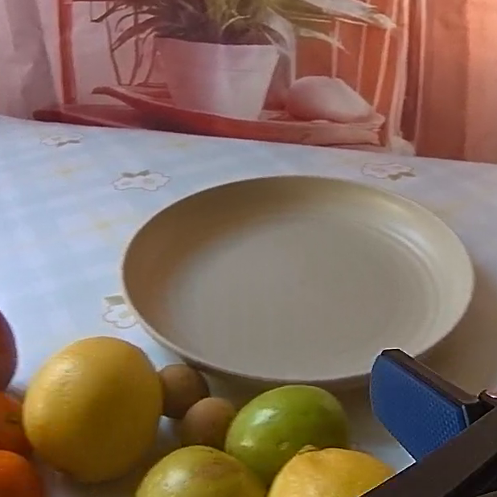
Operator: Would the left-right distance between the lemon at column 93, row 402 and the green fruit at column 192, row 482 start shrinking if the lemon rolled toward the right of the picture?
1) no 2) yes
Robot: 2
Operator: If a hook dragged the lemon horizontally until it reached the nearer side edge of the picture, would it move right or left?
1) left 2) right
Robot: 1
